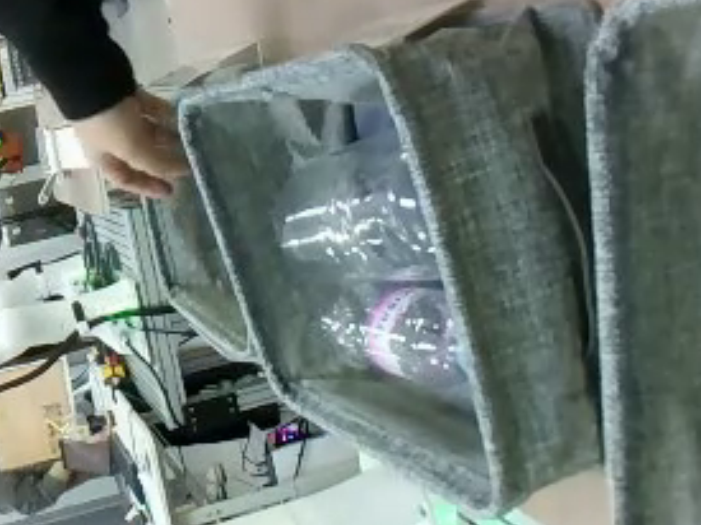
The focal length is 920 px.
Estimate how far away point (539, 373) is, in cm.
37.4
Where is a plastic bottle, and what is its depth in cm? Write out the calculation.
Pixel: (353, 217)
Edge pixels: (359, 143), (359, 276)
Apparent size = 276 − 143 = 133 px
Actual size ≈ 8.1 cm
Depth = focal length × actual size ÷ apparent size = 920 × 8.1 ÷ 133 = 56.0 cm
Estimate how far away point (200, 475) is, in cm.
247.2
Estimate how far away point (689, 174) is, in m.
0.282
